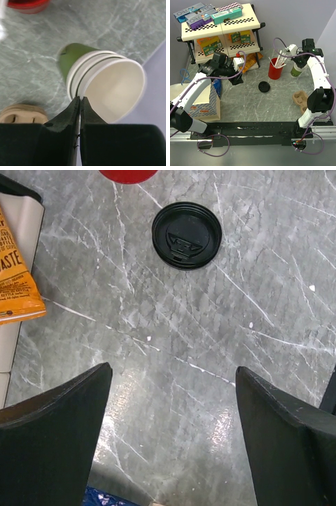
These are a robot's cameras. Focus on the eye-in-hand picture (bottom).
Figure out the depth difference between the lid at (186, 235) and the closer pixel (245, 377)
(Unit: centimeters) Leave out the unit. 24.4
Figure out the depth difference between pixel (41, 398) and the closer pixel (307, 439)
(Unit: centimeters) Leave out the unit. 3.4
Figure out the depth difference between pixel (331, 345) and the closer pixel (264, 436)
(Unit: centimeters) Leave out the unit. 27.9
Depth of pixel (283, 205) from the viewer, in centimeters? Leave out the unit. 39.3
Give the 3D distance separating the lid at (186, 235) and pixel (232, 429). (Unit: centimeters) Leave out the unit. 27.0
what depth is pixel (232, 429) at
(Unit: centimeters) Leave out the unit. 36.6
